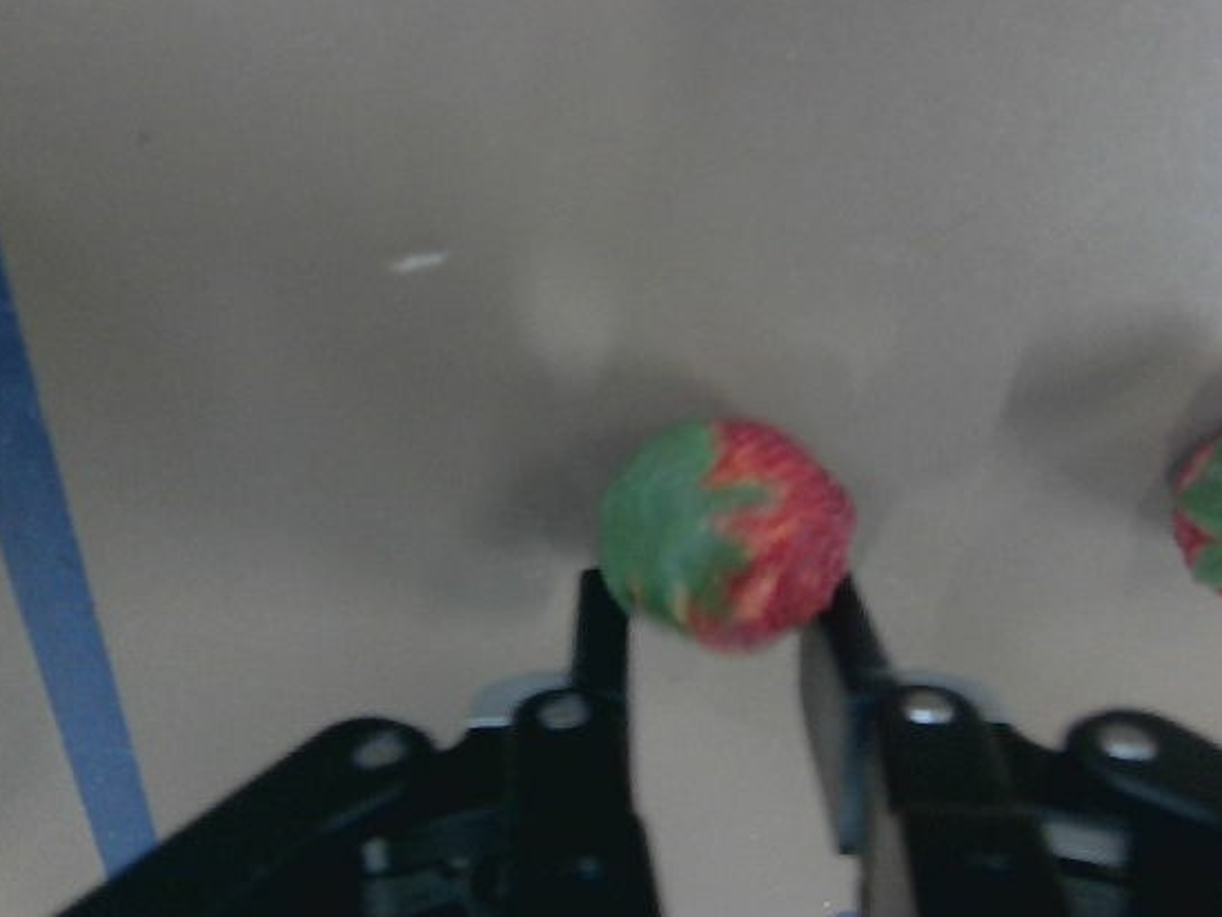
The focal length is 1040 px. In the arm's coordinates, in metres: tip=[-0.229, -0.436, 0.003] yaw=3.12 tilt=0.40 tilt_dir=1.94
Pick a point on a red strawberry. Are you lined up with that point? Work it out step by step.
Red strawberry: pixel (726, 528)
Spot straight below the gripper: (710, 606)
Offset right in the image ≈ -0.004 m
Offset up in the image ≈ 0.037 m
Image right, in the arm's axes = (cos(yaw), sin(yaw)) = (cos(3.12), sin(3.12)) = (-1.000, 0.022)
Image up, in the arm's axes = (-sin(yaw), cos(yaw)) = (-0.022, -1.000)
Move = offset right × image right + offset up × image up = -0.004 × (-1.000, 0.022) + 0.037 × (-0.022, -1.000) = (0.003, -0.037) m
New position = tip + move = (-0.229, -0.436) + (0.003, -0.037) = (-0.226, -0.473) m
Length of the move = √(0.003² + (-0.037)²) = 0.037 m
Lined up (within 0.02 m)? 0.037 ≥ 0.02, so no
